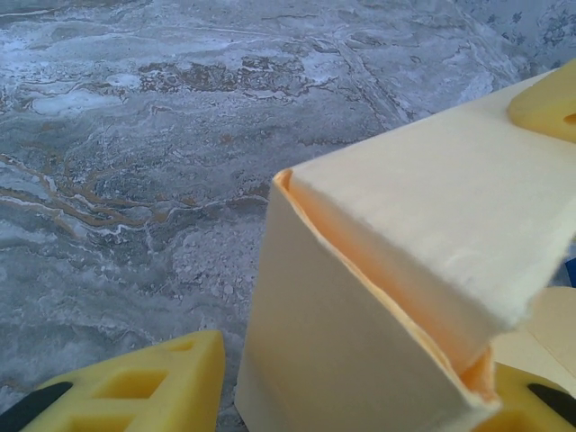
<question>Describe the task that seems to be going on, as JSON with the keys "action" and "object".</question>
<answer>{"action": "handling with a gripper", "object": "cream-coloured box"}</answer>
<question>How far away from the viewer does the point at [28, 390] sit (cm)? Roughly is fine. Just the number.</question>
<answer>11</answer>
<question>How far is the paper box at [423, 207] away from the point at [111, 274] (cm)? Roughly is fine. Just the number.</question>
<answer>12</answer>
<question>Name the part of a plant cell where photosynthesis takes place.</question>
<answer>The chloroplast</answer>
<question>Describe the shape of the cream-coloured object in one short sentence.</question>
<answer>It is boxy, with flat sides and straight folded edges.</answer>
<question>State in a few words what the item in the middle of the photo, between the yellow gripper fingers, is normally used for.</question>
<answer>Holding or packaging things</answer>
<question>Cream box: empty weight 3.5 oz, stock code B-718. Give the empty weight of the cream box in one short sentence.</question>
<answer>The cream box weighs 3.5 oz when empty.</answer>
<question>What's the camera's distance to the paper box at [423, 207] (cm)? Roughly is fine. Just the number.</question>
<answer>6</answer>
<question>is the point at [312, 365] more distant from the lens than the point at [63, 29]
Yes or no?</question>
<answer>no</answer>
